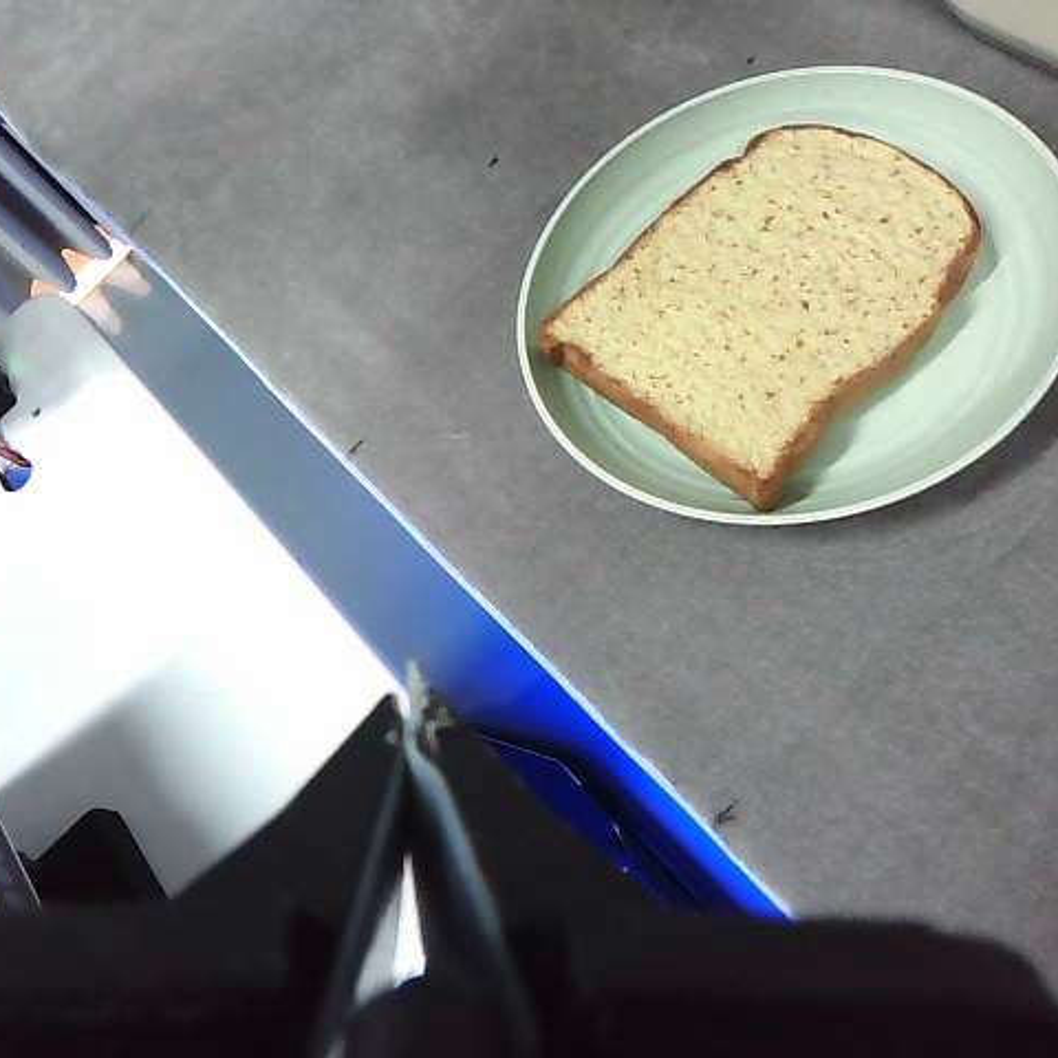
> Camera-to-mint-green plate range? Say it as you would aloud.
Thirty-five centimetres.
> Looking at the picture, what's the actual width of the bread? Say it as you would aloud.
Fourteen centimetres.
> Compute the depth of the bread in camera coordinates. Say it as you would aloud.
Thirty-seven centimetres.
